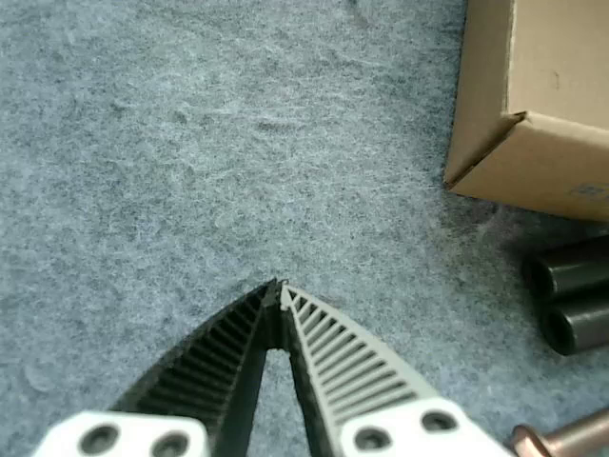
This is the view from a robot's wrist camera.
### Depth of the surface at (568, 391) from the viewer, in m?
The camera is 0.147 meters from the surface at (568, 391).

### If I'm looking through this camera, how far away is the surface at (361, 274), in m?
It's roughly 0.158 meters from the lens.

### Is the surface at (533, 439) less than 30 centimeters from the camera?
yes

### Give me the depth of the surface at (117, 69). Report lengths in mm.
Roughly 182 millimeters from the viewpoint.

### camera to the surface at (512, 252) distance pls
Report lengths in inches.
About 6.3 inches from the camera.

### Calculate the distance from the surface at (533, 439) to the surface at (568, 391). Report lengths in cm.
Straight line: 2.5 centimeters.

